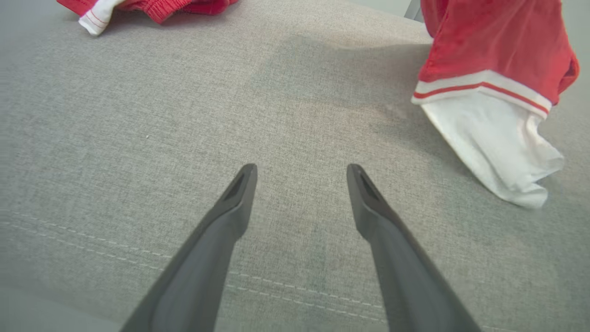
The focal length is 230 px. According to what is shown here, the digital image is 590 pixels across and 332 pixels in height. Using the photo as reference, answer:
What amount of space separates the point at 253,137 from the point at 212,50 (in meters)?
0.109

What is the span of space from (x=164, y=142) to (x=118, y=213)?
0.165ft

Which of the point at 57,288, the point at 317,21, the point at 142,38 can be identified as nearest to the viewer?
the point at 57,288

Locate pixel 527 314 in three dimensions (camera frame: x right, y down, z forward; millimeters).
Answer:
(142, 97, 126)

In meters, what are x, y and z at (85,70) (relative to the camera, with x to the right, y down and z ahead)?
(-0.168, -0.069, 0.170)

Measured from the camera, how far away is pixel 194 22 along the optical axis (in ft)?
0.763

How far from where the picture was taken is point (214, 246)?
6.9 cm

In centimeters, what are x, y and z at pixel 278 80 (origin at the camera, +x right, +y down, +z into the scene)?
(-1.5, -6.8, 19.5)

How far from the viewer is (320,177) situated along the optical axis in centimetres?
15.1

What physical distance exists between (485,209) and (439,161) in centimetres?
4.5

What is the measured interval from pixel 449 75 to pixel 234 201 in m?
0.170

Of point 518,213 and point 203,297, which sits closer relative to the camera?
point 203,297

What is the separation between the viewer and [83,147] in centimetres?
13.8

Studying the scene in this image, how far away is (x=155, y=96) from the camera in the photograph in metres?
0.165

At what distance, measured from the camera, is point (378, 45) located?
264mm

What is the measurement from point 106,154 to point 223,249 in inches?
4.79

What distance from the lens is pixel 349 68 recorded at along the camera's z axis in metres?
0.221

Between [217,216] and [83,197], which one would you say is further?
[83,197]

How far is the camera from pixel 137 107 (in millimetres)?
158

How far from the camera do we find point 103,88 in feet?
0.533

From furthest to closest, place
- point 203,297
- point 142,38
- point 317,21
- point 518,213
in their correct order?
point 317,21
point 142,38
point 518,213
point 203,297

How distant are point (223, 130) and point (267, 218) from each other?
0.070 metres

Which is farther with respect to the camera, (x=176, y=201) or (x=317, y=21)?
(x=317, y=21)
